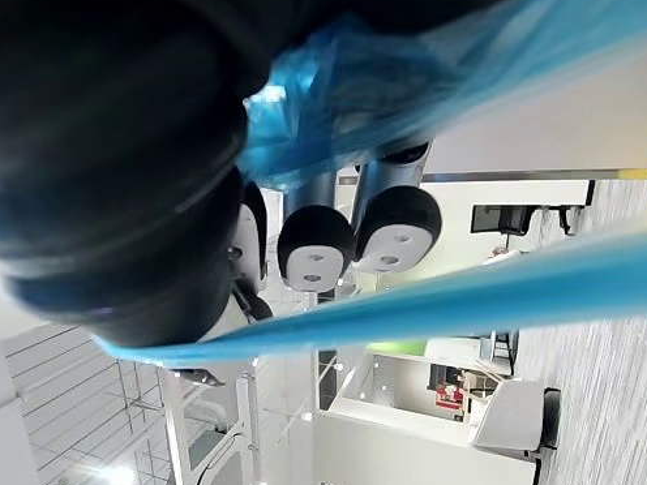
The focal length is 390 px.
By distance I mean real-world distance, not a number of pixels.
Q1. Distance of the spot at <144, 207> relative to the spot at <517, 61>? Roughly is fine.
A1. about 7 centimetres

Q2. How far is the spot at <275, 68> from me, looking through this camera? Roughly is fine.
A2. about 6 centimetres

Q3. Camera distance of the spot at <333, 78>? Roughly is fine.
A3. about 7 centimetres

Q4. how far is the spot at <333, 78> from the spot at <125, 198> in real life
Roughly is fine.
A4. about 4 centimetres

